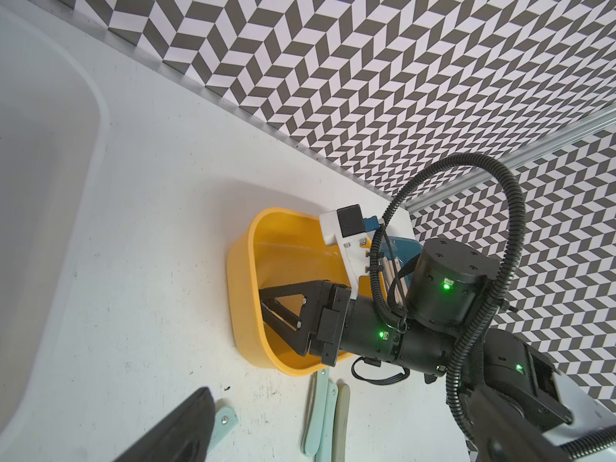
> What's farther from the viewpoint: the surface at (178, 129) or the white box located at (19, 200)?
surface at (178, 129)
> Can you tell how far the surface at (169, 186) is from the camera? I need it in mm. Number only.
291
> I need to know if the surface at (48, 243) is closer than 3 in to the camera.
nope
